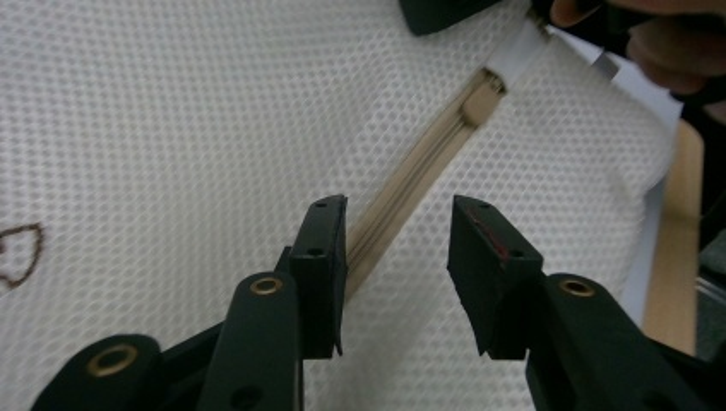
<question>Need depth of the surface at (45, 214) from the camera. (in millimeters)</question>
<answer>It's roughly 136 millimeters from the lens.</answer>
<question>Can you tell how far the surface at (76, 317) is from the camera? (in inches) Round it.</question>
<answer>The surface at (76, 317) sits about 5 inches away.</answer>
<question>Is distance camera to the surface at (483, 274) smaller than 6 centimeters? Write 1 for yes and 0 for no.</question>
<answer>0</answer>
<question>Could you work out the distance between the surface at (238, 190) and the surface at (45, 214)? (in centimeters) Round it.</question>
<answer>Around 7 centimeters, point to point.</answer>
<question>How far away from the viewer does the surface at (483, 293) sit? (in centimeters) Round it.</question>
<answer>8 centimeters, roughly.</answer>
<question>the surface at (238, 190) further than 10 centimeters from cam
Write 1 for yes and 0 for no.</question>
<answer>1</answer>
